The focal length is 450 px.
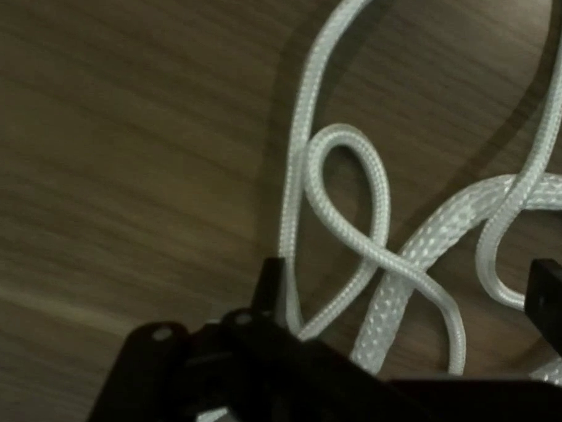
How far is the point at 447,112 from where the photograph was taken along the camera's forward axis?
153 millimetres

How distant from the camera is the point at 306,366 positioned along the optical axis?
0.295 ft

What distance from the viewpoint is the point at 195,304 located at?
0.17 meters

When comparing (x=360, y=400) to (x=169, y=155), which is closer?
(x=360, y=400)

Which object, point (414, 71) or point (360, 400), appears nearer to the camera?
point (360, 400)

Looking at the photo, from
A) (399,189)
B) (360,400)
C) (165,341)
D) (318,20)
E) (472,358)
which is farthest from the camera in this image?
(472,358)

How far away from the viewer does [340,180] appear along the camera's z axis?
0.16 meters

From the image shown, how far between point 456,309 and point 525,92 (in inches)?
3.38

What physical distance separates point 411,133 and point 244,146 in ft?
0.19

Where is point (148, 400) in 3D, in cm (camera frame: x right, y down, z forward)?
(-2.5, 3.6, 8.9)

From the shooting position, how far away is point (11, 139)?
15.0cm

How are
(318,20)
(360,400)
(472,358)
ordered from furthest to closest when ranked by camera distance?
(472,358)
(318,20)
(360,400)

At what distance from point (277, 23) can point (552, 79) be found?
0.10m

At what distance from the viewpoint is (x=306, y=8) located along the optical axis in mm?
139

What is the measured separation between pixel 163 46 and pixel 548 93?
129 mm

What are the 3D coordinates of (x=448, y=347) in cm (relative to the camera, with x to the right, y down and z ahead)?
(7.2, 5.9, 18.9)

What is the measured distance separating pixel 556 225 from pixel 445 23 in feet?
0.30

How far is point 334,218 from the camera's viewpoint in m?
0.15

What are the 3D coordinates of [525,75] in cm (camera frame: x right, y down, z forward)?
(8.4, -4.7, 15.0)

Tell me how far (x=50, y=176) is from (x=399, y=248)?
0.12 meters

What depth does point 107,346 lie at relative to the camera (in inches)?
7.03

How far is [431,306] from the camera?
0.18 m
